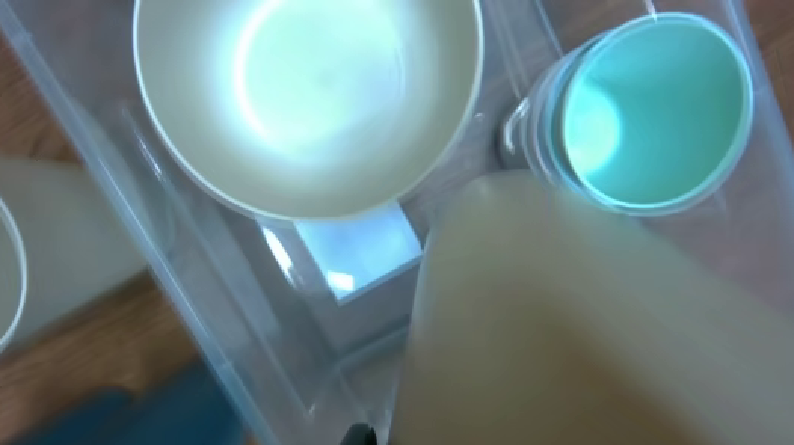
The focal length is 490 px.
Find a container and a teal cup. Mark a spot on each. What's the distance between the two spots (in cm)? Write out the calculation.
Container: at (302, 346), depth ≈ 36.2 cm
Teal cup: at (651, 122), depth ≈ 25.2 cm
Gap in the image plane ≈ 23.9 cm
Depth gap = 36.2 - 25.2 = 11.0 cm
Total distance = √(gap in the image plane² + depth gap²) = √(23.9² + 11.0²) = 26.3 cm
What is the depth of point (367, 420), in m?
0.375
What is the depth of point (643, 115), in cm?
25.9
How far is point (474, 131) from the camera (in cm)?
33.8
